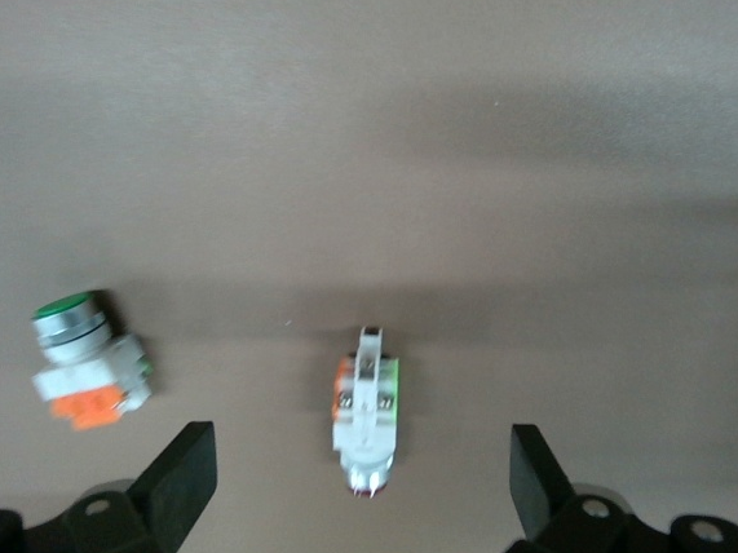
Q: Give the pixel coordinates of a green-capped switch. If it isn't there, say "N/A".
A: 87,365
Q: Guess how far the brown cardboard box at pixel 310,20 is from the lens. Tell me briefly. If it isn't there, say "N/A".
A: N/A
